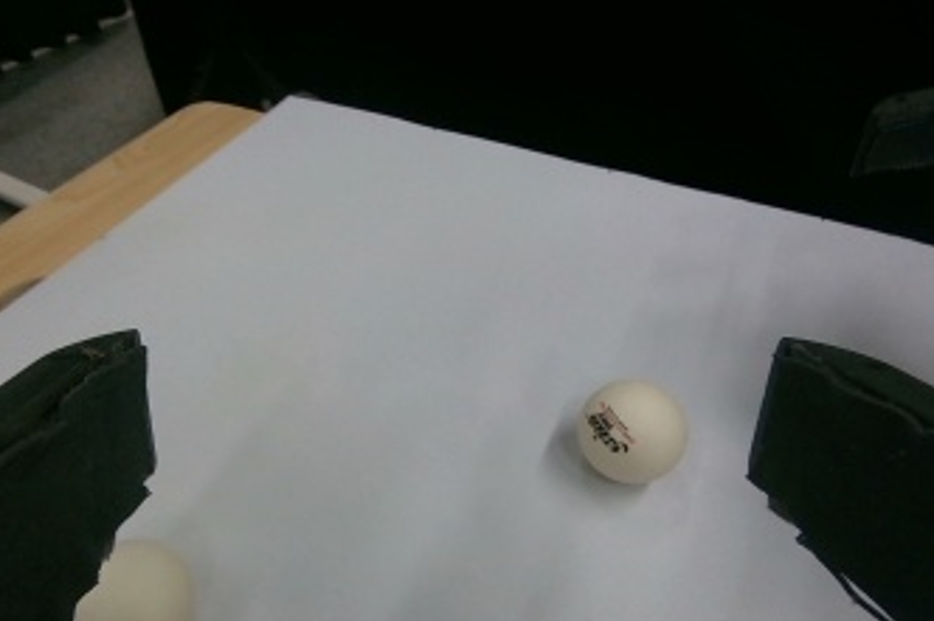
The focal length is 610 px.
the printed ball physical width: 37 millimeters.
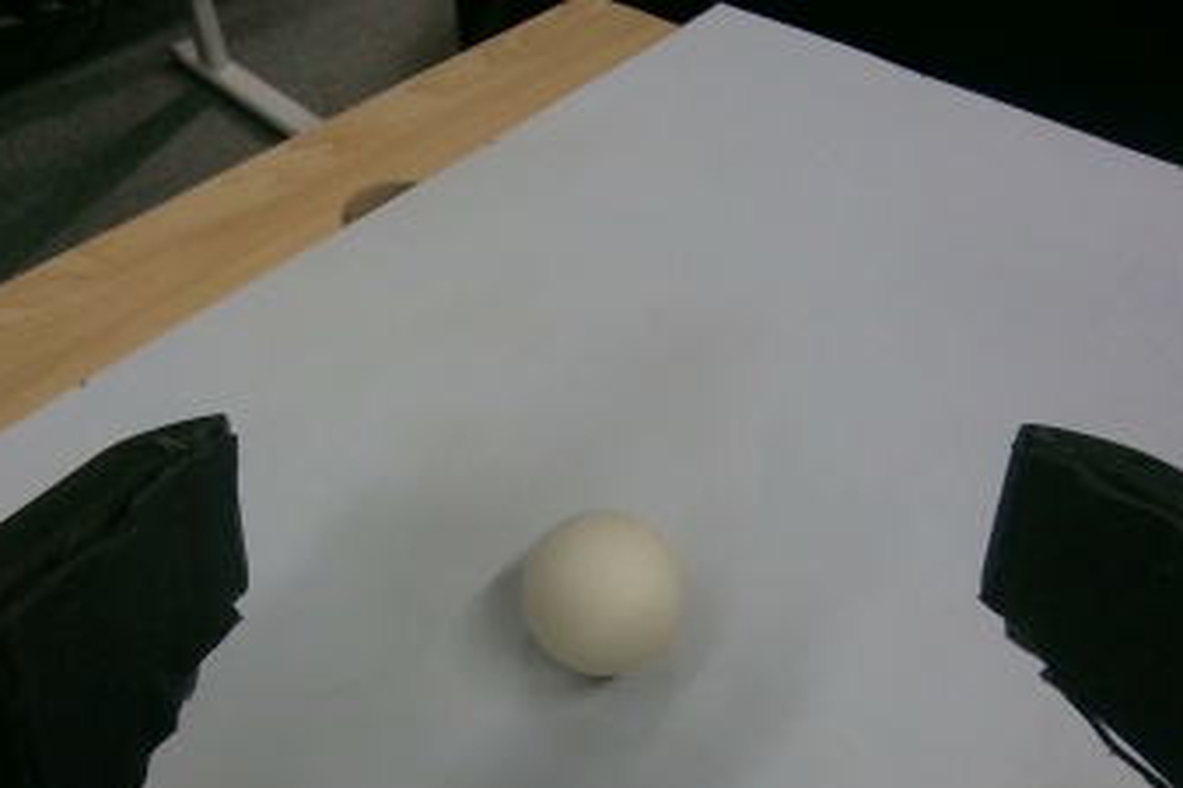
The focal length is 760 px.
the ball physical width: 38 millimeters.
